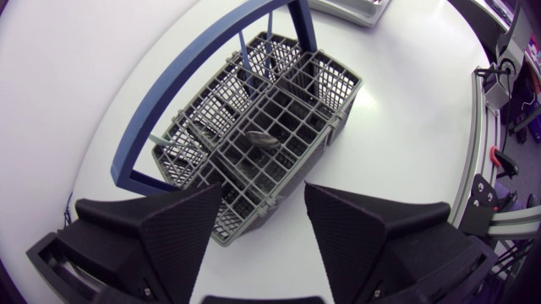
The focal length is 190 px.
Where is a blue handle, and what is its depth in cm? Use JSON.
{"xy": [130, 180], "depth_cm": 11.0}
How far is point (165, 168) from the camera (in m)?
0.198
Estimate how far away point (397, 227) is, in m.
0.037
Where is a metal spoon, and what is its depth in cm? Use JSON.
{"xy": [262, 139], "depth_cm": 16.3}
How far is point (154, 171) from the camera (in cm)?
34.8
